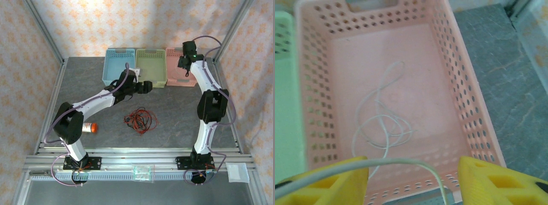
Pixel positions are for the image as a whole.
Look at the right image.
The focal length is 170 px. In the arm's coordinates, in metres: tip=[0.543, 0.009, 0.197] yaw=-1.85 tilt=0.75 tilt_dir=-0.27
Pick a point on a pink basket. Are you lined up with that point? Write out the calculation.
Pink basket: at (469, 111)
Where the gripper would land if lowered straight down: (414, 156)
Gap right in the picture ~ 0.075 m
Gap up in the picture ~ 0.060 m
Picture right, in the arm's axes = (cos(yaw), sin(yaw)) = (cos(-1.85), sin(-1.85)) = (-0.276, -0.961)
Picture up, in the arm's axes = (-sin(yaw), cos(yaw)) = (0.961, -0.276)
Move = gap right * picture right + gap up * picture up = 0.075 * (-0.276, -0.961) + 0.060 * (0.961, -0.276) = (0.037, -0.089) m
Target = tip + move = (0.543, 0.009) + (0.037, -0.089) = (0.580, -0.080) m
Distance to move = sqrt(0.037**2 + (-0.089)**2) = 0.096 m
Lined up (within 0.02 m)? 0.096 >= 0.02, so no
